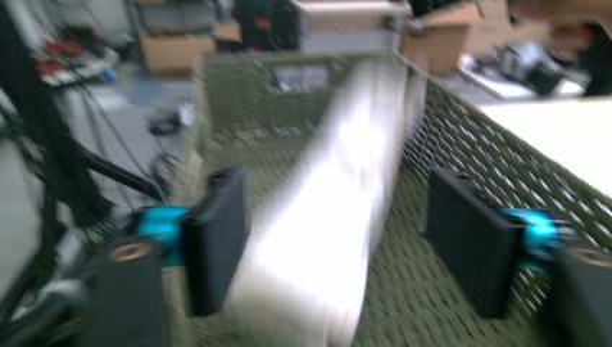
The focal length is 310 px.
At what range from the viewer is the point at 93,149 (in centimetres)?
163.9

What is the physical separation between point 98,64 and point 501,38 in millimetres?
3293

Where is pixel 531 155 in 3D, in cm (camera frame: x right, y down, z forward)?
(16.4, -1.3, 22.7)

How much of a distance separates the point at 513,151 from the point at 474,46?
3.031m

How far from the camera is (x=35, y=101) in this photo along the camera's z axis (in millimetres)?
917

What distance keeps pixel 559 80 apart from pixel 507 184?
8.314 ft

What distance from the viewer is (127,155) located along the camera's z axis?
1.617m

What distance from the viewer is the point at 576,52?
0.230 metres

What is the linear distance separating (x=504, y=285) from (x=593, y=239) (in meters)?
0.177

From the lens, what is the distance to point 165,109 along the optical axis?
2.006 m

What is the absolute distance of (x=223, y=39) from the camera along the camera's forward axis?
2349 mm

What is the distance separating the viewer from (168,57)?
2.285m

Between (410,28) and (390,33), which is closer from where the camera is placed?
(390,33)

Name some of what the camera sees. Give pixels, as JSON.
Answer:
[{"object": "towel", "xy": [325, 217]}]

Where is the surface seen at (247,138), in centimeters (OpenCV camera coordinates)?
(-8.5, -5.1, 45.2)

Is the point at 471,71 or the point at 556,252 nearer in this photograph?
the point at 556,252

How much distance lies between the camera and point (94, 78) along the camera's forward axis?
7.685ft

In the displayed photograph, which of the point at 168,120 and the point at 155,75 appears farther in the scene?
the point at 155,75
